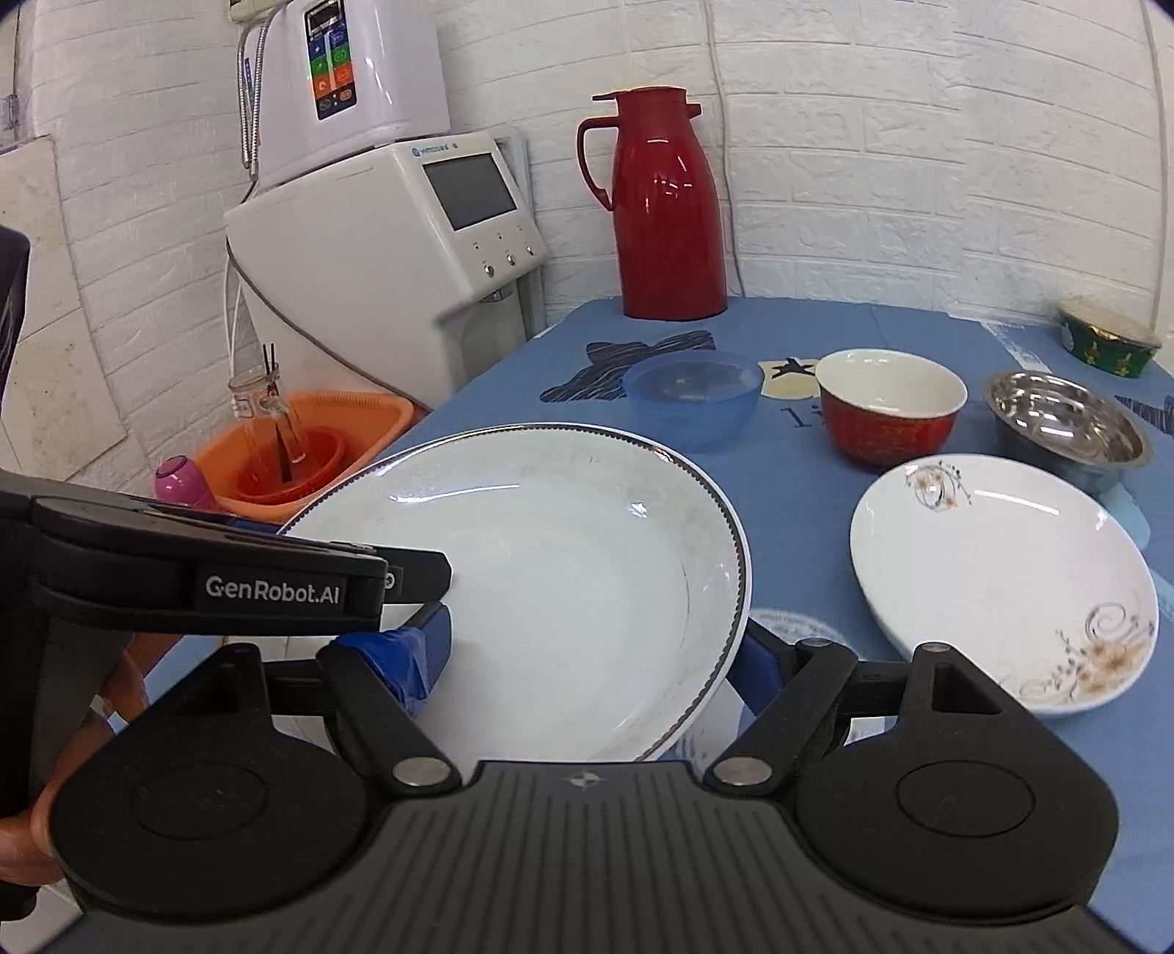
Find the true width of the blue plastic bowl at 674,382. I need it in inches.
Approx. 3.4 inches
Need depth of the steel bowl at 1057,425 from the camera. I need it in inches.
Approx. 11.8 inches
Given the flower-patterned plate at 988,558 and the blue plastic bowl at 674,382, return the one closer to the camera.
The flower-patterned plate
